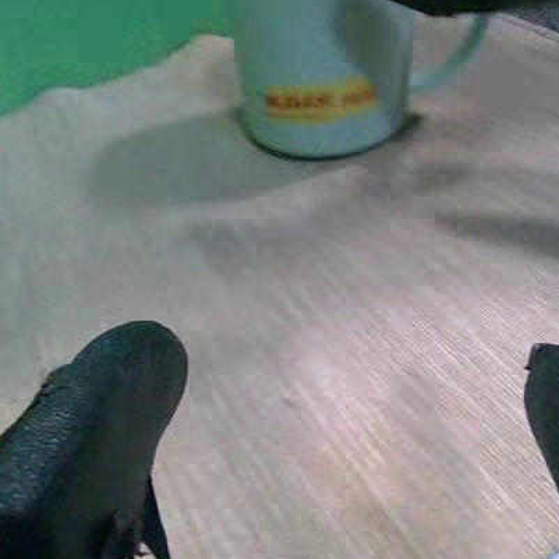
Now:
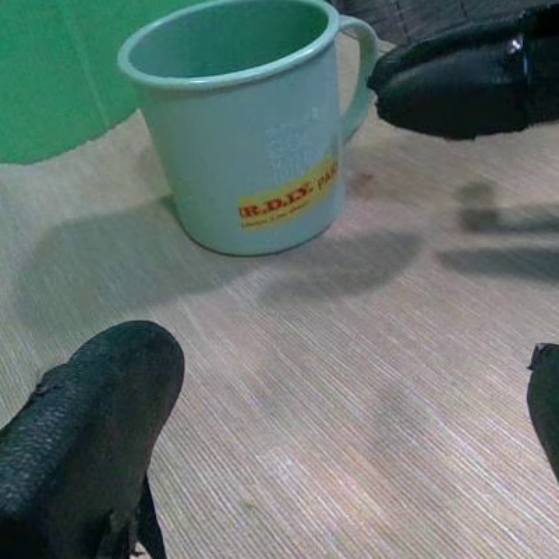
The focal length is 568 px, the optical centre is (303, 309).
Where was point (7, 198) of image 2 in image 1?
[63, 114]
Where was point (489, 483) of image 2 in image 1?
hidden
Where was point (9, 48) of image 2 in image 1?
out of view
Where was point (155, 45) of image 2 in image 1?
out of view
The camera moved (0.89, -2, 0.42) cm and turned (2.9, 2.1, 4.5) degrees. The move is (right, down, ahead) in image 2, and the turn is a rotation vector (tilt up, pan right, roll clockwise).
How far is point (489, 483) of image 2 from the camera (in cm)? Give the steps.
Same point in image 1: hidden, so can't triangulate
Depth by eye ≈ 16.3 cm
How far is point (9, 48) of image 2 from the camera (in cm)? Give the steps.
Same point in image 1: out of view, so can't triangulate
Depth by eye ≈ 28.5 cm
